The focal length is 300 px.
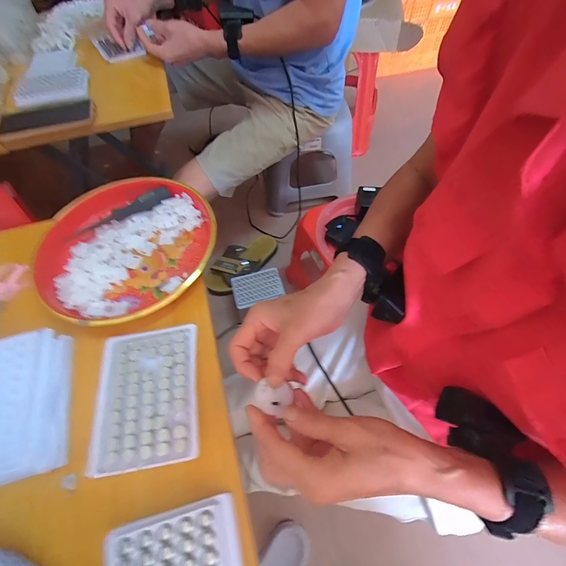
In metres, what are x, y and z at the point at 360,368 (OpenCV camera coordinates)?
(0.111, 0.122, 0.427)

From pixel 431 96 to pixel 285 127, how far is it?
1.748m

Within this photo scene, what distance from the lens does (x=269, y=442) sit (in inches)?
8.81

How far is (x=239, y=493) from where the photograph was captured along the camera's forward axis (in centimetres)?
25.6

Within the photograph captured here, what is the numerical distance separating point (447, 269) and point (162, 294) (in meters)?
0.302

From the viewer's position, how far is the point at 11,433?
26.0 cm

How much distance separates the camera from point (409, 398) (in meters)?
0.326

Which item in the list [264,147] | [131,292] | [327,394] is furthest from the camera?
[264,147]

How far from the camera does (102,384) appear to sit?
0.991ft

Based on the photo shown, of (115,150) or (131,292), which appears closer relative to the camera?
(131,292)

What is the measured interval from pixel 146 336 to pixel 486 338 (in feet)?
1.057

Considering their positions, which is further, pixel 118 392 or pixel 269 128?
pixel 269 128

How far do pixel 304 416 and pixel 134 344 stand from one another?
20.0 cm

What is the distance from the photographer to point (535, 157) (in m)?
0.136

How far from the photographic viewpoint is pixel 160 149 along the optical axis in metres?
1.184

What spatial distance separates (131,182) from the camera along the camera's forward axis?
427mm

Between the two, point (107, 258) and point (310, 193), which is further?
point (310, 193)

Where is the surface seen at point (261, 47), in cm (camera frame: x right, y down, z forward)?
(-4.4, -47.1, 59.9)

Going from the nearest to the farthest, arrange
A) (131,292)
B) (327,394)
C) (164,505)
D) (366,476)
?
(366,476), (164,505), (131,292), (327,394)

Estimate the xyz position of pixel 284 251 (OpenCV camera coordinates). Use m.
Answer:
(0.005, -0.109, 1.026)

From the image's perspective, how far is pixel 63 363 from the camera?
304 mm

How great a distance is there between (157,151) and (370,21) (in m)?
0.847
